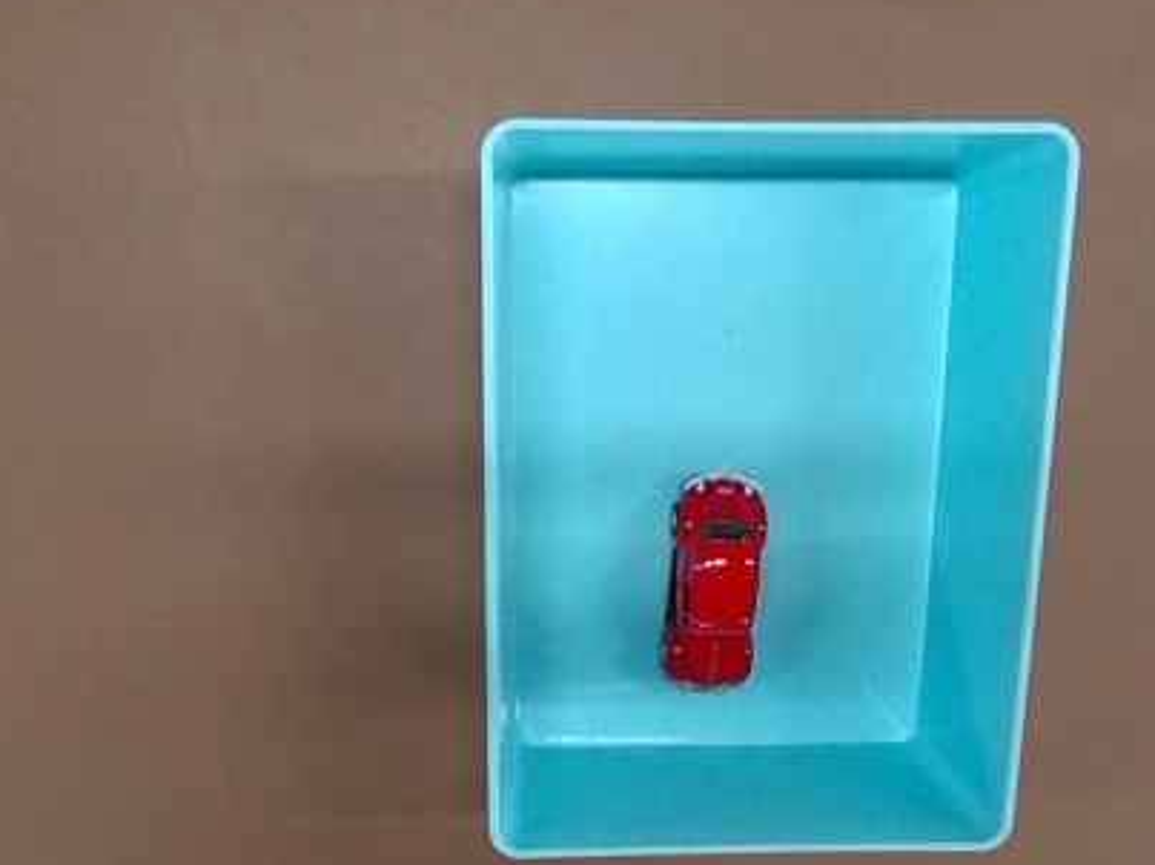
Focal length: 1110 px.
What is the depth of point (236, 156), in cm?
53.3
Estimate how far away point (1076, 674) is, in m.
0.600
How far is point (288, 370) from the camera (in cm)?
55.5
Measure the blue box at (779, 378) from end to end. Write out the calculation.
Real span: about 32.0 cm
Opposite edges: (779, 124), (779, 849)
Apparent span = 849 - 124 = 725 px
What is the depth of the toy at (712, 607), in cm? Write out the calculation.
Real span: about 10.7 cm
Opposite edges: (707, 687), (723, 475)
Apparent span = sqrt((723 - 707)^2 + (687 - 475)^2) = 213 px
Distance = focal length * real span / apparent span = 1110 * 10.7 / 213 = 55.8 cm
